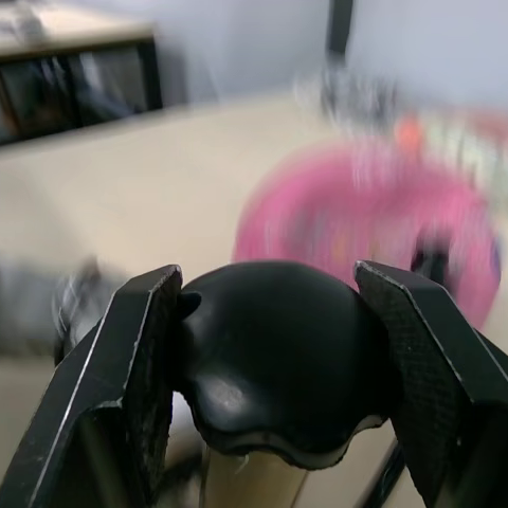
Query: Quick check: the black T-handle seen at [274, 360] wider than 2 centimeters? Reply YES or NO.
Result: YES.
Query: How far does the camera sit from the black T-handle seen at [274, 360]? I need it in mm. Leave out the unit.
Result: 71
